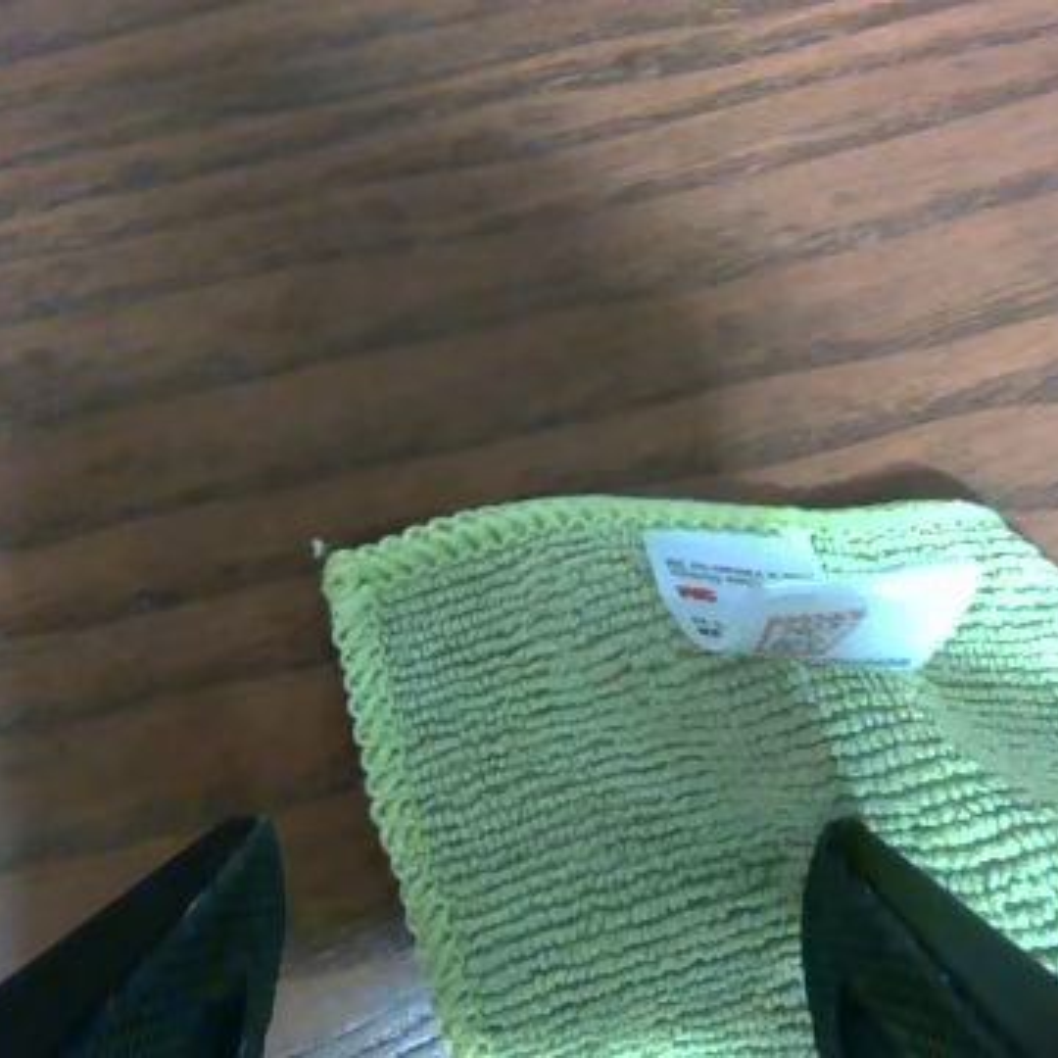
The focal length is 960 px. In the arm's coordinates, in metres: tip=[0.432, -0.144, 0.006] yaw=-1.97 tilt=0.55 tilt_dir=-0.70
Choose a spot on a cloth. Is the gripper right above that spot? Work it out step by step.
Cloth: at (618, 768)
Spot straight below the gripper: (520, 858)
Offset right in the image ≈ 0.011 m
Offset up in the image ≈ 0.009 m
Image right, in the arm's axes = (cos(yaw), sin(yaw)) = (cos(-1.97), sin(-1.97)) = (-0.389, -0.921)
Image up, in the arm's axes = (-sin(yaw), cos(yaw)) = (0.921, -0.389)
Move = offset right × image right + offset up × image up = 0.011 × (-0.389, -0.921) + 0.009 × (0.921, -0.389) = (0.004, -0.014) m
Target = tip + move = (0.432, -0.144) + (0.004, -0.014) = (0.436, -0.158) m
Length of the move = √(0.004² + (-0.014)²) = 0.015 m
Lined up (within 0.02 m)? 0.015 < 0.02, so yes
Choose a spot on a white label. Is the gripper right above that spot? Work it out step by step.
White label: at (753, 601)
Spot straight below the gripper: (520, 858)
Offset right in the image ≈ 0.026 m
Offset up in the image ≈ 0.027 m
Image right, in the arm's axes = (cos(yaw), sin(yaw)) = (cos(-1.97), sin(-1.97)) = (-0.389, -0.921)
Image up, in the arm's axes = (-sin(yaw), cos(yaw)) = (0.921, -0.389)
Move = offset right × image right + offset up × image up = 0.026 × (-0.389, -0.921) + 0.027 × (0.921, -0.389) = (0.015, -0.034) m
Target = tip + move = (0.432, -0.144) + (0.015, -0.034) = (0.447, -0.178) m
Length of the move = √(0.015² + (-0.034)²) = 0.037 m
Lined up (within 0.02 m)? 0.037 ≥ 0.02, so no
